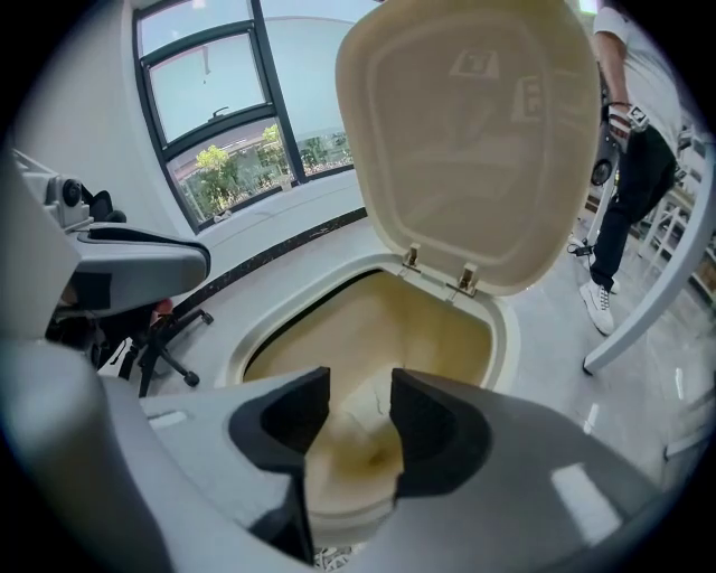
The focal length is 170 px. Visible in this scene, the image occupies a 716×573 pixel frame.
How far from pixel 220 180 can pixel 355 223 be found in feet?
3.722

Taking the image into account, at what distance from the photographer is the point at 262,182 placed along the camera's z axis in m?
1.129

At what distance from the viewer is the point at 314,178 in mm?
1277

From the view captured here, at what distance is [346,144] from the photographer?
1306 mm

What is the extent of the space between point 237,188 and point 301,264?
85.1 centimetres

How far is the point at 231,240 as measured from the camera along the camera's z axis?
3.079ft

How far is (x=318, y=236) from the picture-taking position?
1294 millimetres

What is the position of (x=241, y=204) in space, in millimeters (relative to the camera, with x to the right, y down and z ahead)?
(-919, -638, 1080)

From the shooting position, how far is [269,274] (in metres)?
1.044

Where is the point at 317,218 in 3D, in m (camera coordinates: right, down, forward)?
(-0.321, -0.515, 1.218)

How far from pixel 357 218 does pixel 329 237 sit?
13.43 inches

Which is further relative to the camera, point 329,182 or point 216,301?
point 329,182

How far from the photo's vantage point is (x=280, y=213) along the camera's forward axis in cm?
104.6

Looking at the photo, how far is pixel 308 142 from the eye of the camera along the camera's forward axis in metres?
1.129

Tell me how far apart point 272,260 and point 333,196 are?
67.1 cm

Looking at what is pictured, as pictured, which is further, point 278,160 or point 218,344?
point 278,160

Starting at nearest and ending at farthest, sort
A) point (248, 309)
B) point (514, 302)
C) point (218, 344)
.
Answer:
point (514, 302) < point (218, 344) < point (248, 309)
